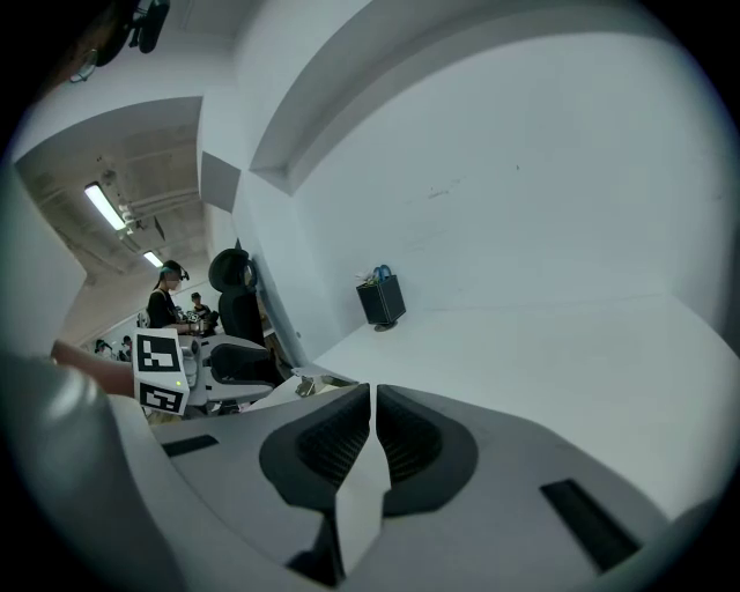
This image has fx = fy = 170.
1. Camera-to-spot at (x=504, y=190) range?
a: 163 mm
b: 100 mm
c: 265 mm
c: 265 mm
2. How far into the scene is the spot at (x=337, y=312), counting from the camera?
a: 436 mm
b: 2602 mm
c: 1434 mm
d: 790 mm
d: 790 mm
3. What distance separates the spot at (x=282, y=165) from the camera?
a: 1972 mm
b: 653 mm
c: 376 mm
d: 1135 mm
b: 653 mm
